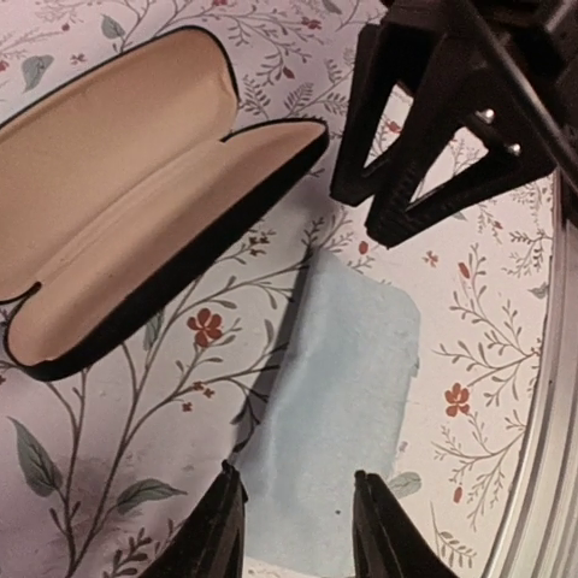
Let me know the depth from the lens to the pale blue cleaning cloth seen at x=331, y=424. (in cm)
16.9
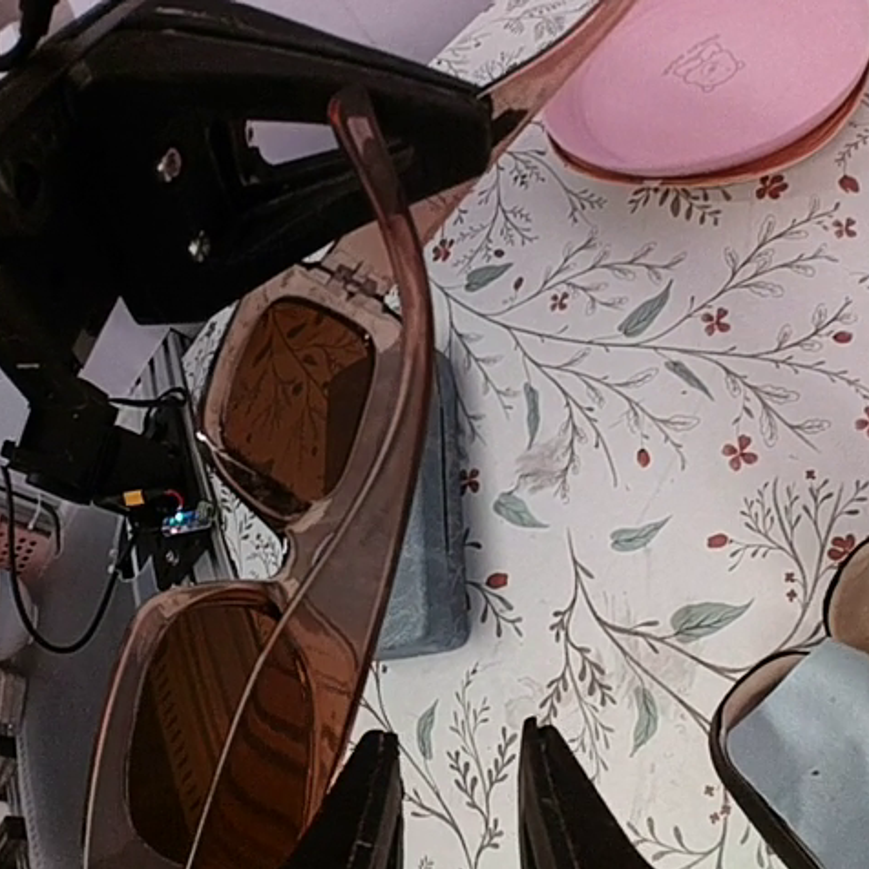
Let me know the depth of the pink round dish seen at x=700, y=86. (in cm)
28.4
